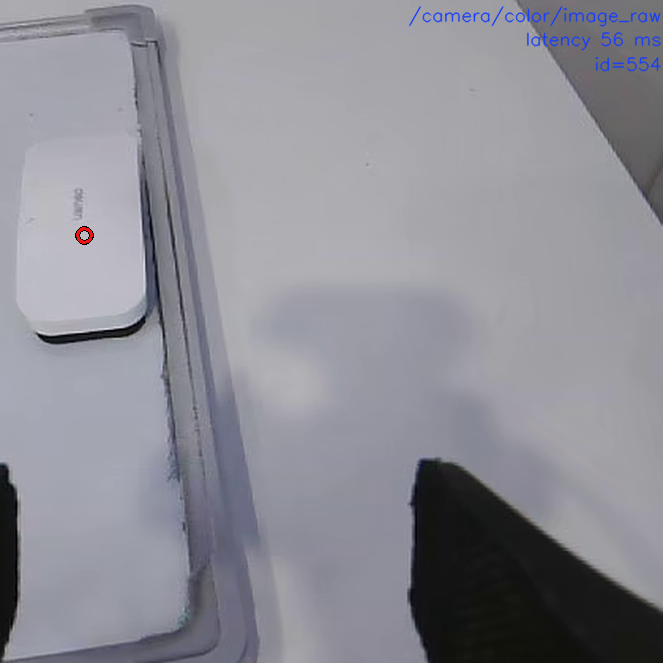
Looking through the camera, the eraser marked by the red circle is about thirty-seven centimetres away.
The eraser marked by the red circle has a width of six centimetres.
